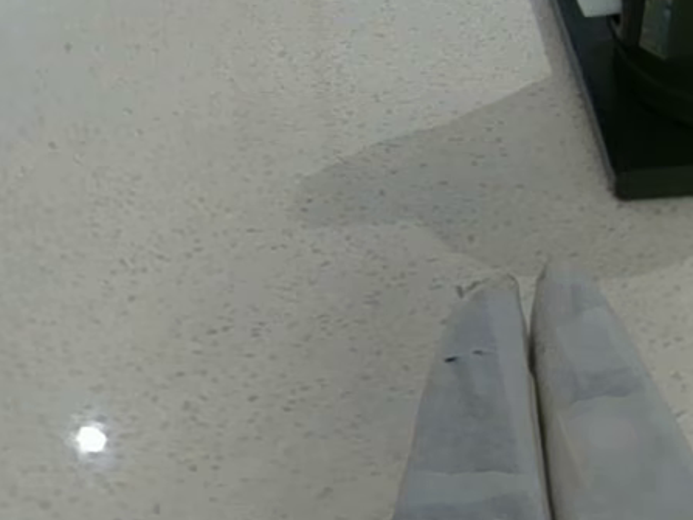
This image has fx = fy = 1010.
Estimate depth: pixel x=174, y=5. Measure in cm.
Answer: 64.1 centimeters.
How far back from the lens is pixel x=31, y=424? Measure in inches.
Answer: 14.6 inches.
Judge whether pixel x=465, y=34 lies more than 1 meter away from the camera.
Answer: No.
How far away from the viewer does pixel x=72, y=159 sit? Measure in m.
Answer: 0.514 meters.
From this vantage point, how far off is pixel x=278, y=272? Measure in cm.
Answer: 42.6 centimeters.
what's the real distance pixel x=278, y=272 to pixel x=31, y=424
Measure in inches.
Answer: 4.5 inches.
